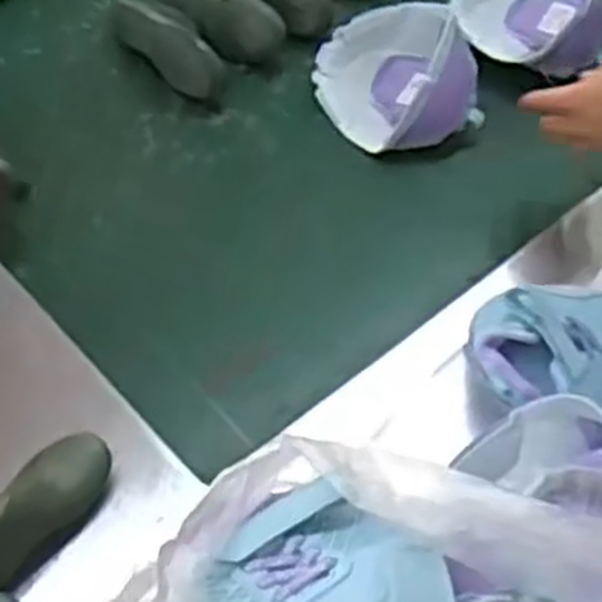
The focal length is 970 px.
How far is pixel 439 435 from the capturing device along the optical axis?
74.9 cm

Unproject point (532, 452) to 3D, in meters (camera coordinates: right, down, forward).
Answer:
(0.158, 0.104, 0.669)

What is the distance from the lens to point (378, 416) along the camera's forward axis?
0.748 metres

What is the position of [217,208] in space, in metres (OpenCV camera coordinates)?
(-0.079, -0.087, 0.921)

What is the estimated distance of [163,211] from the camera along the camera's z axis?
2.959ft

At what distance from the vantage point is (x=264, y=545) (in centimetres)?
49.1

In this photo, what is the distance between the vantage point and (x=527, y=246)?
853 mm

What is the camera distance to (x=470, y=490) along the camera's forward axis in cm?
50.9

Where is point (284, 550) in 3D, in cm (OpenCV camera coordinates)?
(-0.8, 12.7, 48.8)

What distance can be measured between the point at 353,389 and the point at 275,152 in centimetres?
29.6

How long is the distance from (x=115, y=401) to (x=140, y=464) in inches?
2.14

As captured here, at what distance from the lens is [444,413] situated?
0.756 m

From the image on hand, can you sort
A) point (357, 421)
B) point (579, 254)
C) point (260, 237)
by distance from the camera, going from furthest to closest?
point (260, 237), point (579, 254), point (357, 421)

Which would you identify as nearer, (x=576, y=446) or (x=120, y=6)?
(x=576, y=446)

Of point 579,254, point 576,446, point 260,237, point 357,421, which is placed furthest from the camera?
point 260,237

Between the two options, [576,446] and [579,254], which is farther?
[579,254]

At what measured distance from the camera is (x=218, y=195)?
3.035 feet

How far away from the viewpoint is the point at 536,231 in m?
0.880

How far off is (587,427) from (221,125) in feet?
1.557

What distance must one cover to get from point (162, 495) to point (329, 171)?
0.392m

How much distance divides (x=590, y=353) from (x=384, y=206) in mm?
295

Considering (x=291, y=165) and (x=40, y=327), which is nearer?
(x=40, y=327)

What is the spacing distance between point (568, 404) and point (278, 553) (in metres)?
0.267
